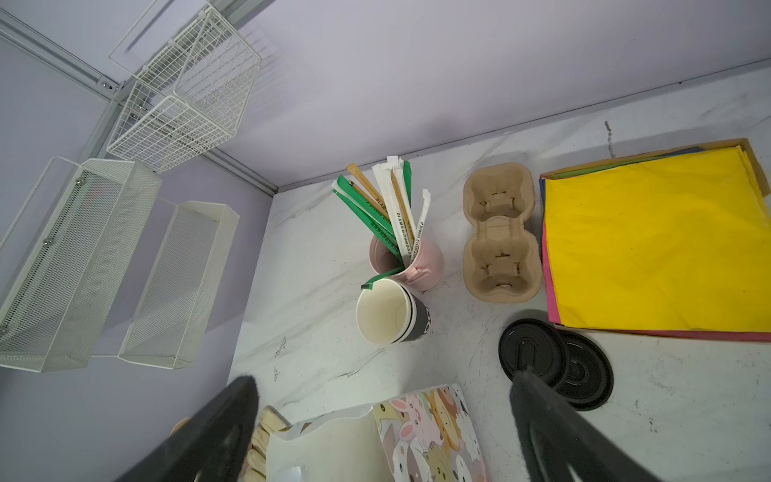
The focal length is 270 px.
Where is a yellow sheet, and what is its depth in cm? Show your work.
Location: (659, 229)
Endpoints: (658, 159), (658, 329)
Size in pixels = 329 - 159 = 170 px
Actual size ≈ 19.8 cm
Distance = focal length × actual size / size in pixels = 270 × 19.8 / 170 = 31.4 cm
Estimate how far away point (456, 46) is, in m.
0.41
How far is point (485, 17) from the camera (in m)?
0.37
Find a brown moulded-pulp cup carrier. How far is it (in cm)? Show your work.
Location: (502, 262)
Endpoints: (492, 166), (506, 303)
Size in pixels = √((506 - 492)² + (303 - 166)²) = 138 px
Actual size ≈ 21.0 cm
Distance = focal length × actual size / size in pixels = 270 × 21.0 / 138 = 41.1 cm
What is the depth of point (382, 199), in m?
0.42
